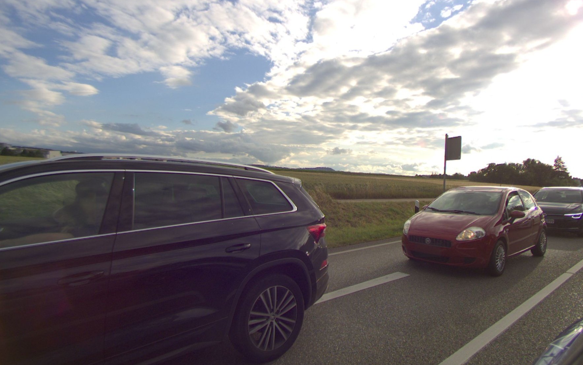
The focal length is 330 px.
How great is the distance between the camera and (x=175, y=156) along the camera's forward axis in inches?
106

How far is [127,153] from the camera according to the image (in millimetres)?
2486

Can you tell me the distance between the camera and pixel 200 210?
2.61m

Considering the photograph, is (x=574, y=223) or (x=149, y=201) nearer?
(x=149, y=201)

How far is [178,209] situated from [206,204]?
0.58 m

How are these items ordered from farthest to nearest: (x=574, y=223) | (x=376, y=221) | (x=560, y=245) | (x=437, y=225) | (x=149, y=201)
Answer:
1. (x=376, y=221)
2. (x=574, y=223)
3. (x=560, y=245)
4. (x=437, y=225)
5. (x=149, y=201)

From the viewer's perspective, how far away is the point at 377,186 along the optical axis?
25139 mm

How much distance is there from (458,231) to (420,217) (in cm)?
92

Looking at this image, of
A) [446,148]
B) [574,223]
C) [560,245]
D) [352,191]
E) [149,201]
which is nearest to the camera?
[149,201]

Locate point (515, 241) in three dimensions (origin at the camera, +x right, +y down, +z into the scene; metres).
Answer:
(4.00, 1.01, 5.80)

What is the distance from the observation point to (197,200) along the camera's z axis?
8.58ft

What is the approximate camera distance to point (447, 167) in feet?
48.5

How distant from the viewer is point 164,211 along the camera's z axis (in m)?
2.44

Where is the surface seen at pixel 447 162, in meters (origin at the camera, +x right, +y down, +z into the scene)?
(7.07, -0.85, 14.79)

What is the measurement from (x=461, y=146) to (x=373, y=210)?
4686 millimetres

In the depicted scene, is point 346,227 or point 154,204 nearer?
point 154,204

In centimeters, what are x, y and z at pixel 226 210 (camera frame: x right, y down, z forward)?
(-54, 23, 272)

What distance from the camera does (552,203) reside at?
10.1 metres

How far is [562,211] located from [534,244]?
4.20 metres

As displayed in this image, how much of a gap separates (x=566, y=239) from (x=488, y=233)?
594 centimetres

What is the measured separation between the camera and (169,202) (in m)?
2.36

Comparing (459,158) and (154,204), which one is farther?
(459,158)

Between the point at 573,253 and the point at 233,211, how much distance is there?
26.5 feet
